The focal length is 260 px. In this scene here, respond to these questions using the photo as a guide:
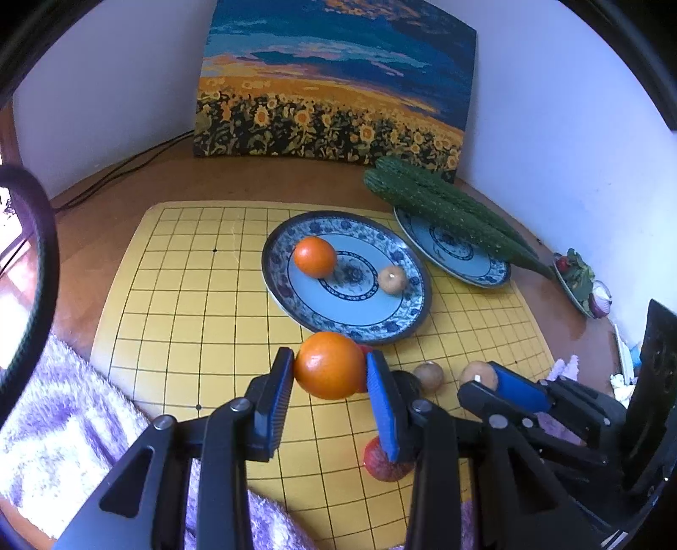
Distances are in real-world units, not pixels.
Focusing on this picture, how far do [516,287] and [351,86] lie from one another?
0.390 m

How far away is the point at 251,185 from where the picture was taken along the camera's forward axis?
0.974 ft

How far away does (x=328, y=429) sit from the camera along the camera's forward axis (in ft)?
0.472

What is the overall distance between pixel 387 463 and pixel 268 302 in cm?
13.8

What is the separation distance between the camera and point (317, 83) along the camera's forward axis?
30.6cm

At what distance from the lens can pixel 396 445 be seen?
6.5 cm

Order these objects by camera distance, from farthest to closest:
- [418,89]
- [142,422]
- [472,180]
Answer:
[472,180] > [418,89] > [142,422]

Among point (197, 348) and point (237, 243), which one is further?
point (237, 243)

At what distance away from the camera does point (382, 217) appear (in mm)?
304

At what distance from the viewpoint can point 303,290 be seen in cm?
20.1

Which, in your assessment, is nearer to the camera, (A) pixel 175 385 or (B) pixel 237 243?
(A) pixel 175 385

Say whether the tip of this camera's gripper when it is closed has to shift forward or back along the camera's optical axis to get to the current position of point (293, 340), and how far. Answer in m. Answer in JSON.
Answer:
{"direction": "forward", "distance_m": 0.047}

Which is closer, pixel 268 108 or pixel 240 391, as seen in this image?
pixel 240 391

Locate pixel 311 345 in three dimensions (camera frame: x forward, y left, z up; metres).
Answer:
(0.114, 0.007, -0.026)

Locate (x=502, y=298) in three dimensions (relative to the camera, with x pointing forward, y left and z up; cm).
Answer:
(26.5, -21.3, -1.3)

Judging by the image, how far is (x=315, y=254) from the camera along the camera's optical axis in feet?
0.639

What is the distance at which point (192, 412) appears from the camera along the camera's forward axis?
0.130m

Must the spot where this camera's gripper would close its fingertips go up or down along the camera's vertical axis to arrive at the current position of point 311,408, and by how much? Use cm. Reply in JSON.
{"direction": "down", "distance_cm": 4.0}

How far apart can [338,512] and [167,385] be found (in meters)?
0.131

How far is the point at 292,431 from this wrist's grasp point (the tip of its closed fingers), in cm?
5.6

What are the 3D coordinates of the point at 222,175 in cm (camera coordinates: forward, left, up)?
(30.0, 13.9, 15.0)

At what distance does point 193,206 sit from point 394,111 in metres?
0.354

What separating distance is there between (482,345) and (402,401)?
0.597 feet

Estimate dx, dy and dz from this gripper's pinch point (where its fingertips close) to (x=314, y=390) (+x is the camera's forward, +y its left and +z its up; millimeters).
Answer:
(-20, 6, -11)

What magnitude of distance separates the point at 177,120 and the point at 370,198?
35.2 cm

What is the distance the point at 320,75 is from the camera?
299 millimetres

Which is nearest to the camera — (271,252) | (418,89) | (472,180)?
(271,252)
